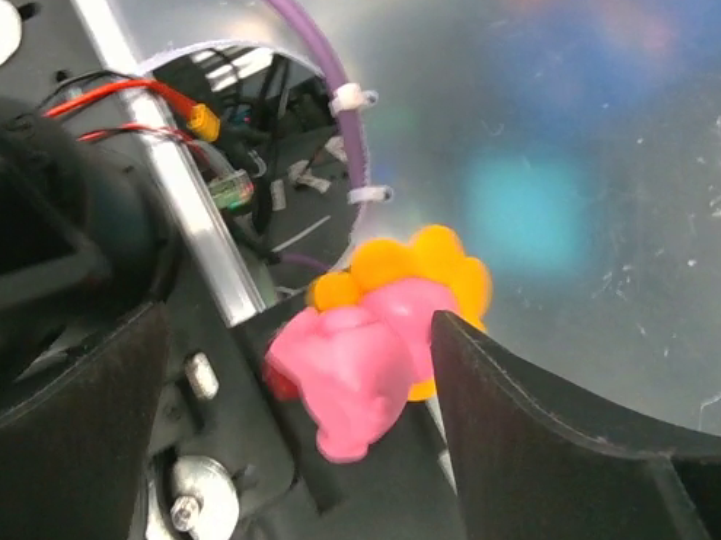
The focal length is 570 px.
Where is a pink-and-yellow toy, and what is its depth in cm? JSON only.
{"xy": [354, 354], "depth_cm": 14.5}
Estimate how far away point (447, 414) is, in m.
0.131
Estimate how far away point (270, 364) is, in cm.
17.1
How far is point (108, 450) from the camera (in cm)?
11.0
